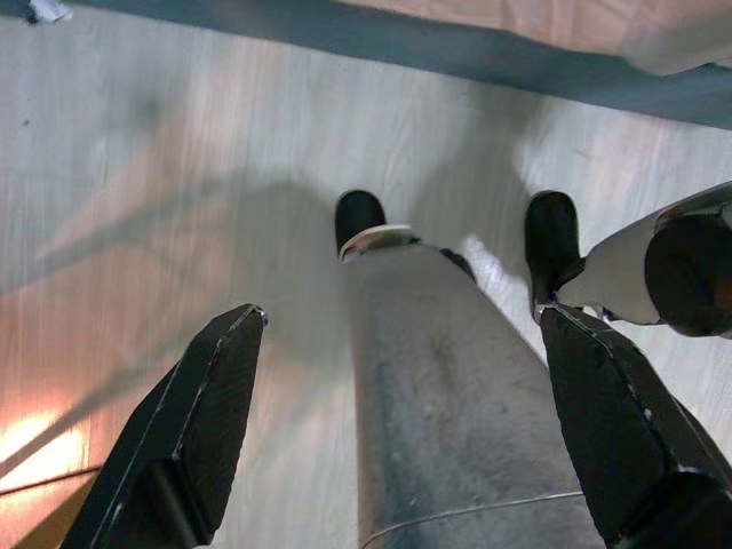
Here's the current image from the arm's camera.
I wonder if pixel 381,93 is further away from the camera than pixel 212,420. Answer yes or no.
Yes.
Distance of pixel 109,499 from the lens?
About 6.1cm.
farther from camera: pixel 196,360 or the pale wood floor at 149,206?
The pale wood floor at 149,206.
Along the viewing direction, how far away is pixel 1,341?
About 65.2cm.
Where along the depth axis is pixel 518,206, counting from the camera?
About 63.7cm.
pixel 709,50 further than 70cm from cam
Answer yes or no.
No.
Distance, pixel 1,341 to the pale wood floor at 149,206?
About 29.1cm.
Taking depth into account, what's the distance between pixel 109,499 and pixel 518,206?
About 63.5cm.
